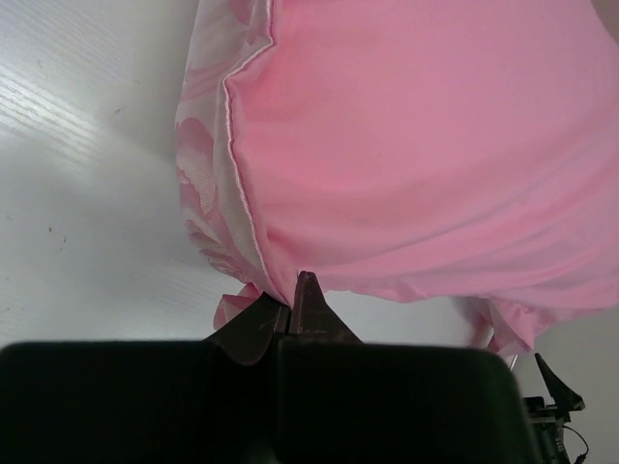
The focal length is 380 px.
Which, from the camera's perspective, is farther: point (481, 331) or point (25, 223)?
point (481, 331)

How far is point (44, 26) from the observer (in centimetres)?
23.9

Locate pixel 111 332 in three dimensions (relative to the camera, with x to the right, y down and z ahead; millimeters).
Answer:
(-158, 77, 301)

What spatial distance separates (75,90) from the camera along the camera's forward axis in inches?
10.07

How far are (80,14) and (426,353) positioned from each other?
310 millimetres

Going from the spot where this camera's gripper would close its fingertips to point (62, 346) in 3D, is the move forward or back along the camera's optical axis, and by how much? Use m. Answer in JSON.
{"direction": "back", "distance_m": 0.115}

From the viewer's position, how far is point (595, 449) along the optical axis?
692mm

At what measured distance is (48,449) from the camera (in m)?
0.029

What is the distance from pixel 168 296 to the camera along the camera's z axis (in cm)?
32.3

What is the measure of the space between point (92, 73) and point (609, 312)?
0.940 meters

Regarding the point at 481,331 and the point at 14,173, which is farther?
the point at 481,331

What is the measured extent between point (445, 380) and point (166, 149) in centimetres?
30.3

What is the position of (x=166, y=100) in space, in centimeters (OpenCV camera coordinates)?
(-11.0, -10.4, 29.0)

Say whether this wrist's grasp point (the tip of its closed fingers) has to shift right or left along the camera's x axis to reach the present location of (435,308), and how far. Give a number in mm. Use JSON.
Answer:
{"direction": "right", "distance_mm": 192}

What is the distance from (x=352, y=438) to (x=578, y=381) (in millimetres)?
933

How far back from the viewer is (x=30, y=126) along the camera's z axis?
0.806ft

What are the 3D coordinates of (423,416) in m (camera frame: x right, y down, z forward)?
(0.009, 0.014, 0.030)

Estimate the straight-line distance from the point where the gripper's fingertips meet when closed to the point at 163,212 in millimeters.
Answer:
196

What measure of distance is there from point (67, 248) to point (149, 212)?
0.062 m

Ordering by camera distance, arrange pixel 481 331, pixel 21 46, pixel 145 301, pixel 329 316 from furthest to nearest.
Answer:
pixel 481 331 → pixel 145 301 → pixel 21 46 → pixel 329 316

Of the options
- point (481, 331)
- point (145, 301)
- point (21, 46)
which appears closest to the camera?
point (21, 46)

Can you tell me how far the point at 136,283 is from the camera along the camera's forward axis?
1.001 feet

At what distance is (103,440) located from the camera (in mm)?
29

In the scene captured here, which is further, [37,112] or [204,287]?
[204,287]

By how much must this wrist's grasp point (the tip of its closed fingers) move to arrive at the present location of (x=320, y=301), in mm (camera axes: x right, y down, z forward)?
(9, 2, -42)

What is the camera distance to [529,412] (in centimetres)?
59.5
